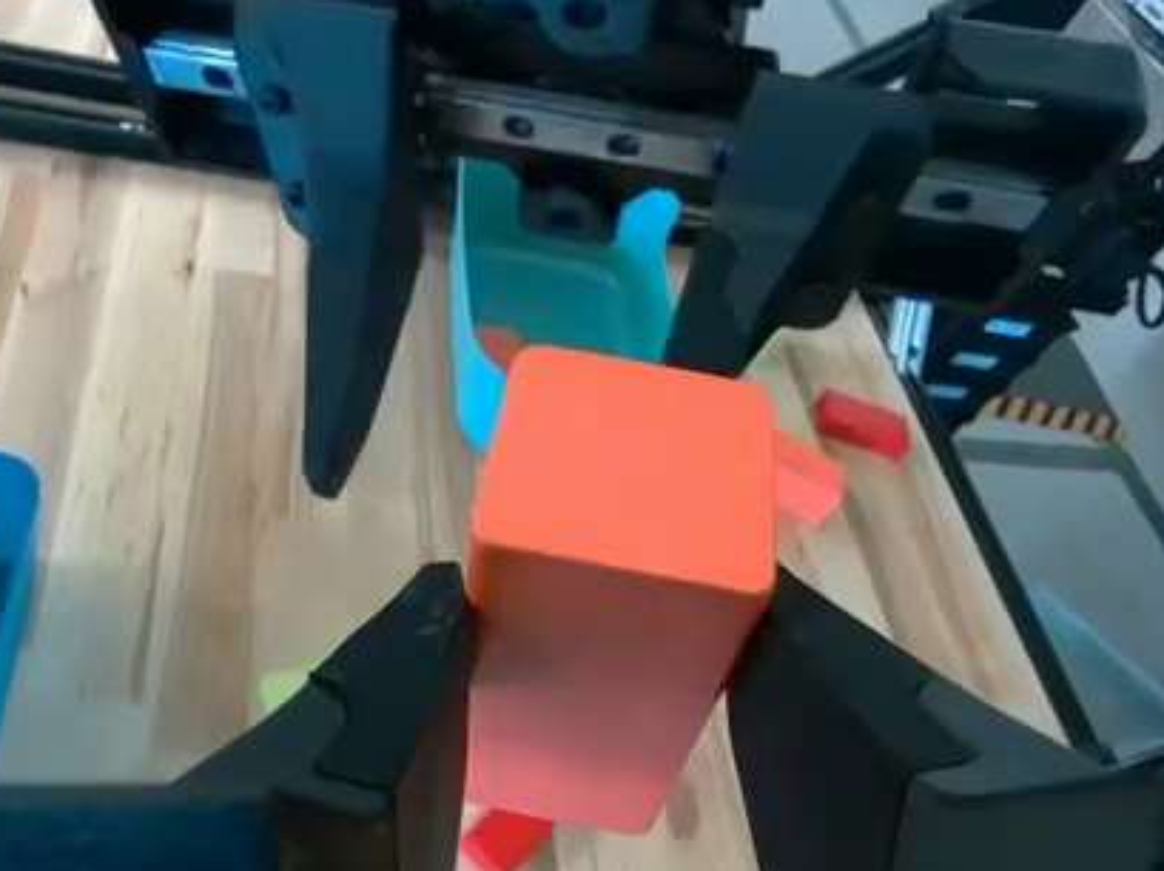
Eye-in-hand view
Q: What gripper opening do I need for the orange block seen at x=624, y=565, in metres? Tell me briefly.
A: Roughly 0.03 m.
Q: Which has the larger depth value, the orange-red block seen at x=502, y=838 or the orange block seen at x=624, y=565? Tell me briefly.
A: My answer is the orange-red block.
